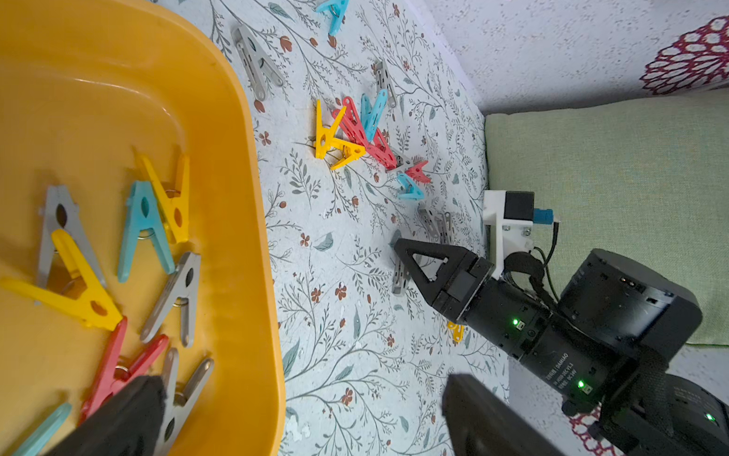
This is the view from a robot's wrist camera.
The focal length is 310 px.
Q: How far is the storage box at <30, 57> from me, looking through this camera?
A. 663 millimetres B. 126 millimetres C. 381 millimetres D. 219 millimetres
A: B.
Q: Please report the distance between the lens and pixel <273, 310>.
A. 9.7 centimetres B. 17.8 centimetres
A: B.
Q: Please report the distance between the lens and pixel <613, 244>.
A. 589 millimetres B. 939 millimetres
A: A.
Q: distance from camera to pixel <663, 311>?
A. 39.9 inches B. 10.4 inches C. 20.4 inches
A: B.
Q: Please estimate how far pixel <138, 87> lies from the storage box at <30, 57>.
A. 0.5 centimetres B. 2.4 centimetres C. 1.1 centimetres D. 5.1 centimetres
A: D.
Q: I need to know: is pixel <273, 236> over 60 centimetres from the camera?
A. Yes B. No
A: B.
